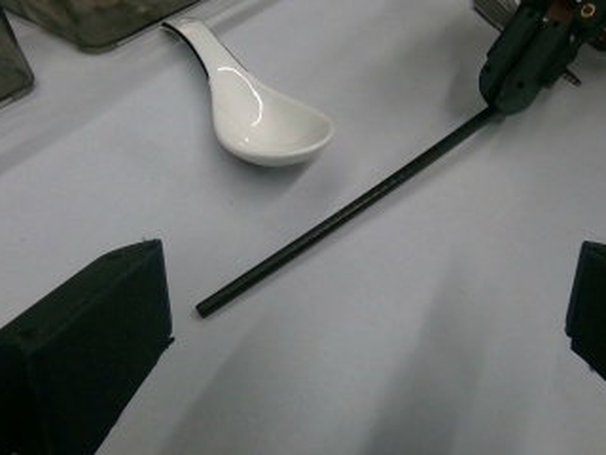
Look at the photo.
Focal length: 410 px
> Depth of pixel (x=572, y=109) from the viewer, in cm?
Around 22 cm
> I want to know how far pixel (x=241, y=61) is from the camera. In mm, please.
Around 212 mm
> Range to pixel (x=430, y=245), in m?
Around 0.15 m
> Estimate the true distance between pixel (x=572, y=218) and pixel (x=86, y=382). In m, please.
Around 0.18 m
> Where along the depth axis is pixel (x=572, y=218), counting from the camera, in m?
Around 0.17 m
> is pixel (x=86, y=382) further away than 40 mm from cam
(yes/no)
Yes
